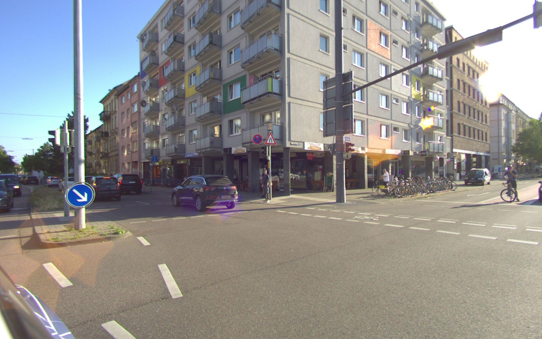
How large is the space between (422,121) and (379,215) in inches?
1015

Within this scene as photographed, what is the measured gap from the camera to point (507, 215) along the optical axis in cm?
1031

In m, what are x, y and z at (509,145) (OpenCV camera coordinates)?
(53.84, -5.17, 64.77)

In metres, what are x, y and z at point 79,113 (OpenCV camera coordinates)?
(-41.81, -11.96, 60.88)

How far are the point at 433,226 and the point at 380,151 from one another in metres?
19.0

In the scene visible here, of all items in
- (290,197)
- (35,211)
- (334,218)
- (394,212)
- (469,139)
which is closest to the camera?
(334,218)

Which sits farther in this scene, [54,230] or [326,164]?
[326,164]

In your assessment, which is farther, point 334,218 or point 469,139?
point 469,139

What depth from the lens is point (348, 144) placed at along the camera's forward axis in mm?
14658

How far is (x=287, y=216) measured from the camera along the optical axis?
10874mm

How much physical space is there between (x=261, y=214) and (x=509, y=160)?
7754 cm

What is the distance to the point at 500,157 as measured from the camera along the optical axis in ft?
200

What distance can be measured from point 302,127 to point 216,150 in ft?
26.7

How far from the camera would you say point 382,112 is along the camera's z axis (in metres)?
26.2

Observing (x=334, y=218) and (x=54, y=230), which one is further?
(x=334, y=218)

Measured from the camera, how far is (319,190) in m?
23.9

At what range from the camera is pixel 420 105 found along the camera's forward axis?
31806 mm

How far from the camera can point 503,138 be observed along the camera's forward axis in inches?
2410

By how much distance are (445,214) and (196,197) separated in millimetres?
10007

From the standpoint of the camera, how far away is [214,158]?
28.1m

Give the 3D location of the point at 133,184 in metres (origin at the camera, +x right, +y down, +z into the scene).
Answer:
(-11.01, 1.16, 22.50)

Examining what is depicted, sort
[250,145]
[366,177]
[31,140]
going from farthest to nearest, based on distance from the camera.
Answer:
[31,140], [366,177], [250,145]

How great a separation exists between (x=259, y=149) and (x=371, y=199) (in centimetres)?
810
